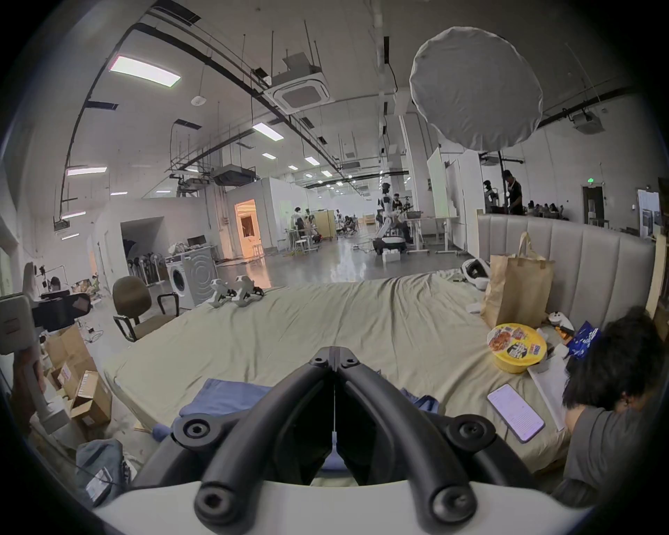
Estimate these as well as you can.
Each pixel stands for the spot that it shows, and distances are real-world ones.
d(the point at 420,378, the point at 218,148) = 6.50 meters
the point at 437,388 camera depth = 0.38 meters
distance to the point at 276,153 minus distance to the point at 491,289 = 6.44 meters
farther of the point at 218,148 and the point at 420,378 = the point at 218,148
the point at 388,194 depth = 4.01 meters
